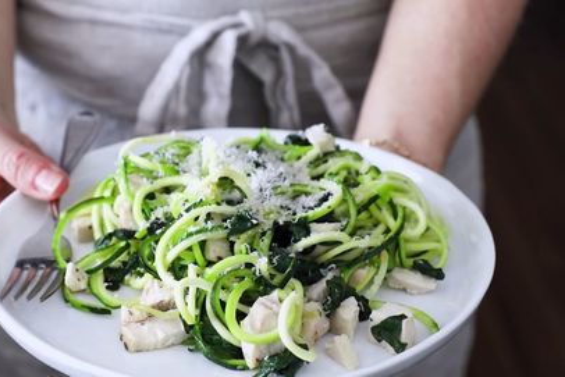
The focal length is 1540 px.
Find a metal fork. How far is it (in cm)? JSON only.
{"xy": [41, 238], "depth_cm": 89.1}
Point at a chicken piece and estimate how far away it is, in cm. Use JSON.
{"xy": [260, 326], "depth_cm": 79.8}
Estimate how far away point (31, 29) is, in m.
1.074
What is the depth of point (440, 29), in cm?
102.4
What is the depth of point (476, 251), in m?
0.859
